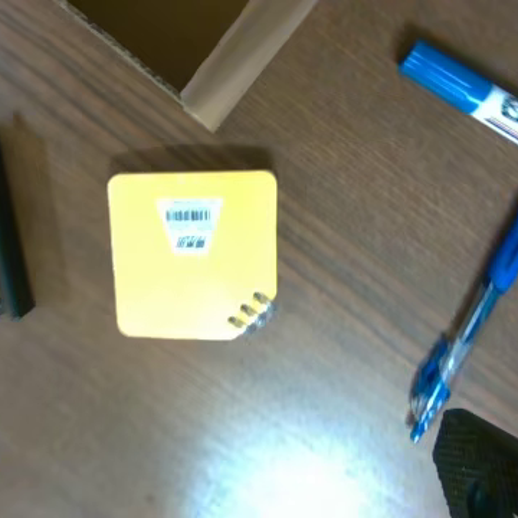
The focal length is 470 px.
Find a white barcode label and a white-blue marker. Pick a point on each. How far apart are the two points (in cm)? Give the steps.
White barcode label: at (189, 216), depth ≈ 21.8 cm
White-blue marker: at (458, 85), depth ≈ 20.0 cm
Gap across the image ≈ 12.9 cm
Depth gap = 21.8 - 20.0 = 1.8 cm
Straight-line distance = √(gap across the image² + depth gap²) = √(12.9² + 1.8²) = 13.0 cm
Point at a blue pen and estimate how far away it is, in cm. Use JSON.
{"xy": [439, 369], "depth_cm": 23.5}
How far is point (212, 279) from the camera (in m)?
0.22
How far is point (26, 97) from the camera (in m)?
0.23
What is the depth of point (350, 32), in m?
0.21
